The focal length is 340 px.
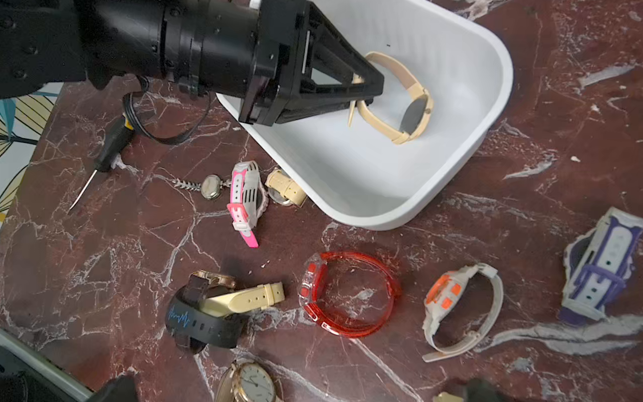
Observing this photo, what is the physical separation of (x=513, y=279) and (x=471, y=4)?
0.779 ft

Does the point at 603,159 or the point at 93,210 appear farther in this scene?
the point at 93,210

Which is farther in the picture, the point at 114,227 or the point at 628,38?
the point at 114,227

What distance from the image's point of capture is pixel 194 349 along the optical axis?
0.282 m

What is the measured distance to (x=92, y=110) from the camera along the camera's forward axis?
51.0cm

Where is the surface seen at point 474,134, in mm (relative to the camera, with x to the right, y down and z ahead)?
(97, -40, 227)

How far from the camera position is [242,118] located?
25.4 cm

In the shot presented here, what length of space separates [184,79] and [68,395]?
36.8cm

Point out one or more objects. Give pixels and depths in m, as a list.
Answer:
- gold-cased watch (249, 400): 0.256 m
- beige watch (407, 115): 0.305 m
- storage box (383, 177): 0.307 m
- marble table (602, 115): 0.267 m

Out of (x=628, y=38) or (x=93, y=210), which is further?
(x=93, y=210)

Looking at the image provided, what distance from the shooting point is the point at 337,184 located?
315mm

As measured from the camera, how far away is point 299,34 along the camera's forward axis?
0.688 feet

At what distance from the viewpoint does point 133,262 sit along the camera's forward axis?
385mm

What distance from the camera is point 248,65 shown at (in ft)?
0.710

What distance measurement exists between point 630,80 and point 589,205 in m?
0.094

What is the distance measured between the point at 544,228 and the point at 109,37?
0.313 m

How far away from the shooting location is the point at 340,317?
28.7 cm

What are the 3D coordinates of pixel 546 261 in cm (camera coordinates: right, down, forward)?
(15.6, 4.0, 25.2)
